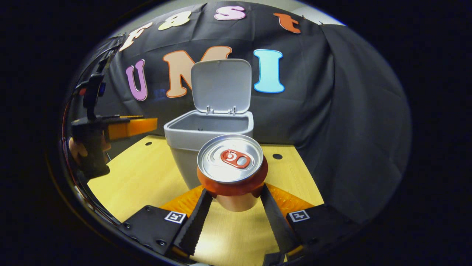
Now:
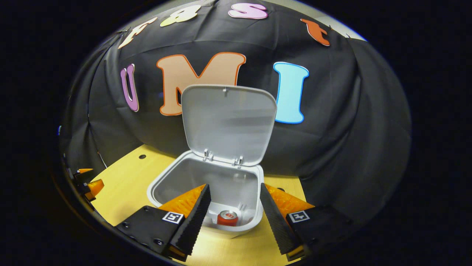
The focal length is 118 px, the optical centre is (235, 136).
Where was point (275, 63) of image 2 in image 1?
[254, 50]
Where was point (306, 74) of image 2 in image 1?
[281, 55]
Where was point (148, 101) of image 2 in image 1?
[155, 90]
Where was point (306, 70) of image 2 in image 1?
[280, 52]
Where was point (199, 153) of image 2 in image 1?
[203, 110]
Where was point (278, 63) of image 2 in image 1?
[257, 50]
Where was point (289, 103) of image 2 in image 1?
[270, 78]
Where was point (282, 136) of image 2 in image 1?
[268, 103]
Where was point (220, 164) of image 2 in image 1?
[219, 115]
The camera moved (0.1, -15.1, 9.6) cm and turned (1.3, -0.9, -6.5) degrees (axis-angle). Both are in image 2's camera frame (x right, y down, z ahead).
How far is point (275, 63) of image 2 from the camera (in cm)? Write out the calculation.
Match in image 1: (254, 50)
Lens distortion: too large to triangulate
Depth by eye ≈ 36.1 cm
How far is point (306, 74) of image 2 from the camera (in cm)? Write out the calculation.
Match in image 1: (281, 55)
Lens distortion: too large to triangulate
Depth by eye ≈ 35.8 cm
